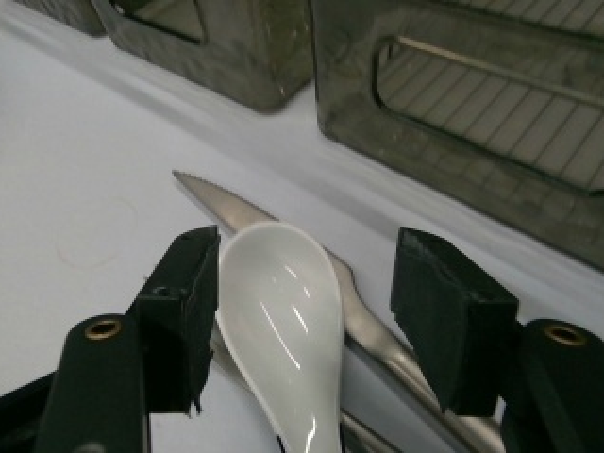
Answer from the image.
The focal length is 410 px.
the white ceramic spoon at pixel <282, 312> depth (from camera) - 12 centimetres.
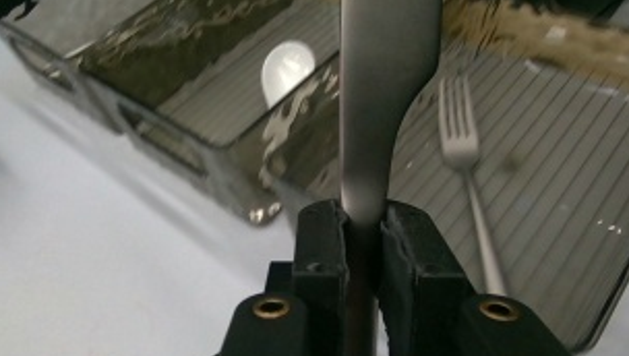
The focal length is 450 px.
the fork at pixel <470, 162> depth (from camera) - 30 centimetres.
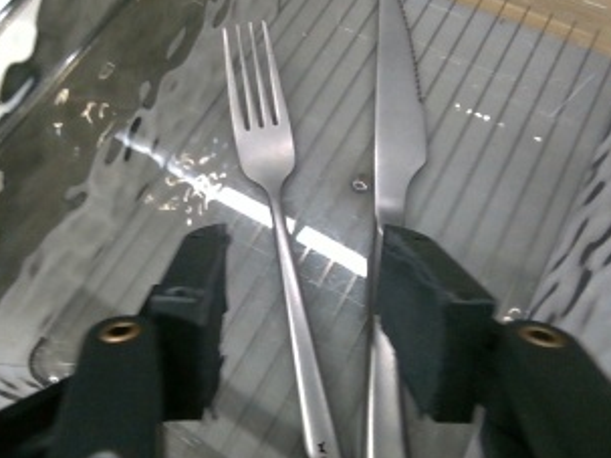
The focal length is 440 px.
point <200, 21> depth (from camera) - 15 centimetres.
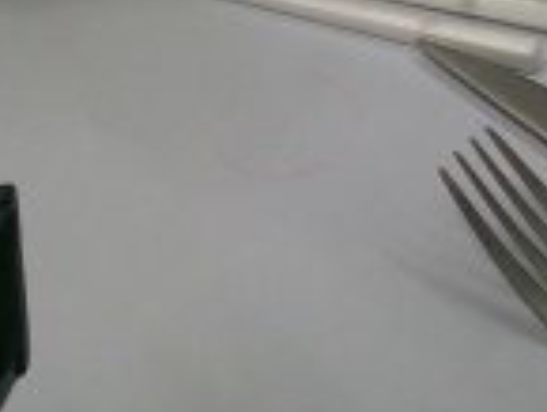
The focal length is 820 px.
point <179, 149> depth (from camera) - 22 centimetres.
